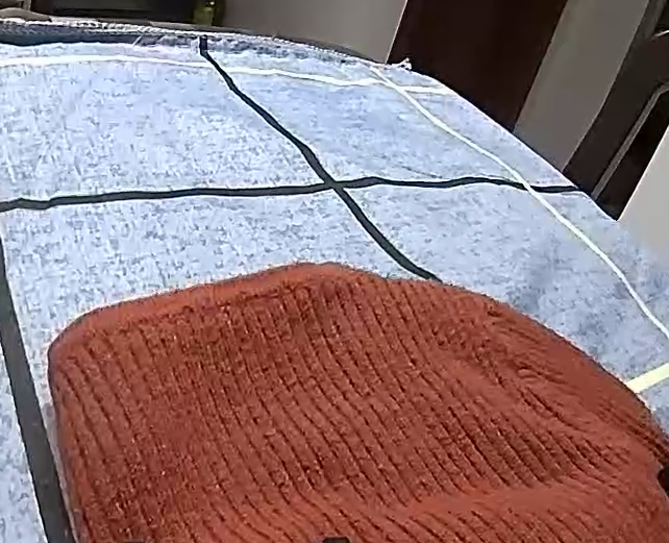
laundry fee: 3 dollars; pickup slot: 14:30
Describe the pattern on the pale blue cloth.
Crossing dark and pale yellow lines
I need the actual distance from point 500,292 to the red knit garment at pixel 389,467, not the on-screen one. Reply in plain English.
Around 14.9 centimeters.
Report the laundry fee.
3 dollars
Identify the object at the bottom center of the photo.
It is a rust-red ribbed knit item, perhaps a beanie or another folded garment.
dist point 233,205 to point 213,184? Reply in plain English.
Roughly 1.8 centimeters.
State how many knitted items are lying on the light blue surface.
Just one
